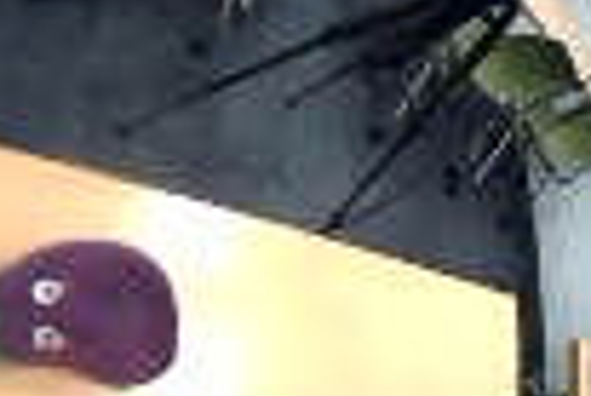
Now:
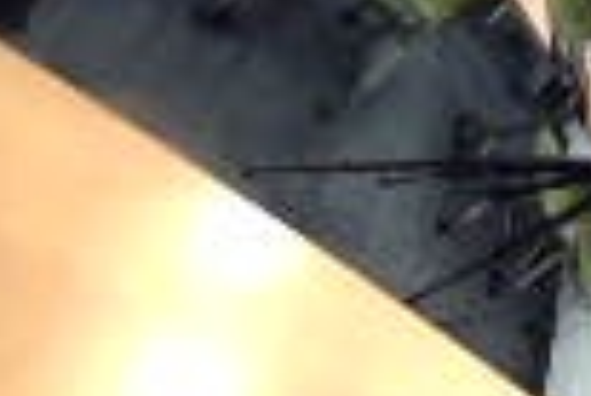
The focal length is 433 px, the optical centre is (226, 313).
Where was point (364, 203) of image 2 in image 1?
[272, 129]
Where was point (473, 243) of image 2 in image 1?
[412, 145]
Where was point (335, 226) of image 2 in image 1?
[241, 163]
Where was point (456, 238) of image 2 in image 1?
[391, 143]
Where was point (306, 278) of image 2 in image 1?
[6, 188]
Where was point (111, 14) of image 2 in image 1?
out of view
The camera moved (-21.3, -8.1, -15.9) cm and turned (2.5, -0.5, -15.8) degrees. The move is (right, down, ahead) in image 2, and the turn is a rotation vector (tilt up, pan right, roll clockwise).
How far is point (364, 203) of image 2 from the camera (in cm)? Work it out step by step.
Same point in image 1: (272, 129)
Lens distortion: too large to triangulate
Depth ~ 166.7 cm
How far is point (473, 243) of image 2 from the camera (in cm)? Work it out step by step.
Same point in image 1: (412, 145)
Lens distortion: too large to triangulate
Depth ~ 206.3 cm
